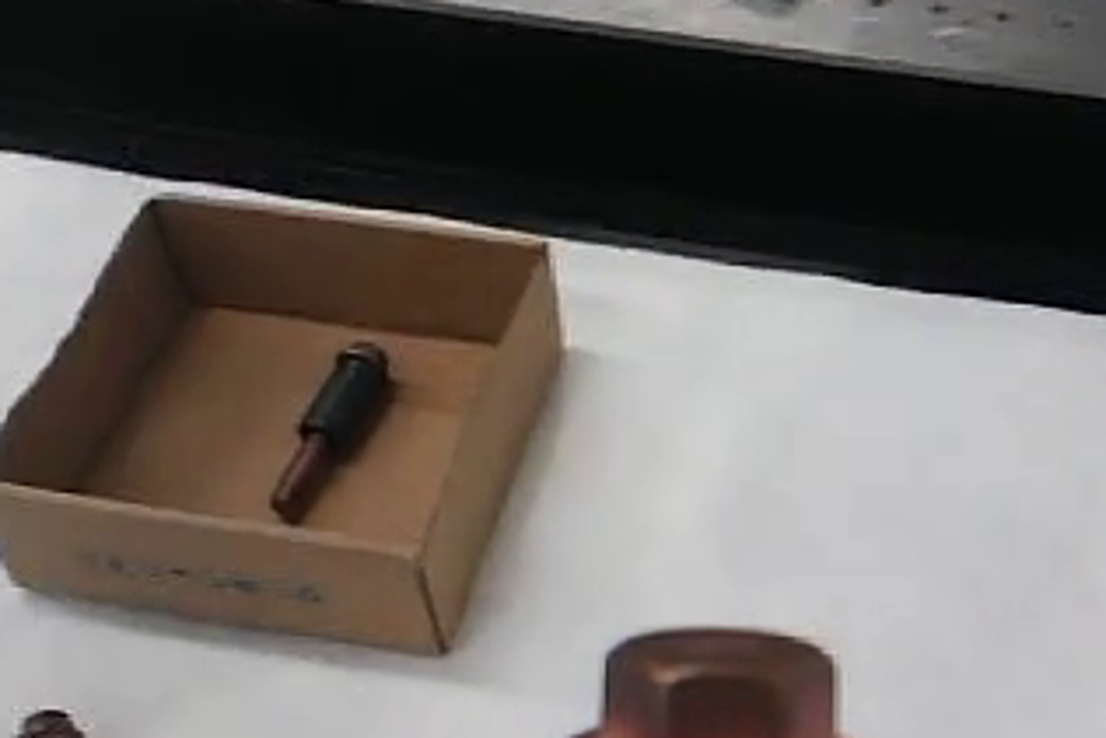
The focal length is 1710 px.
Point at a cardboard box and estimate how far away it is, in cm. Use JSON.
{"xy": [127, 473], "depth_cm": 59.1}
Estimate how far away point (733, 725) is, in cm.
10.4
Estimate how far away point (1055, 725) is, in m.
0.516
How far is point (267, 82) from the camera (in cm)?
72.8
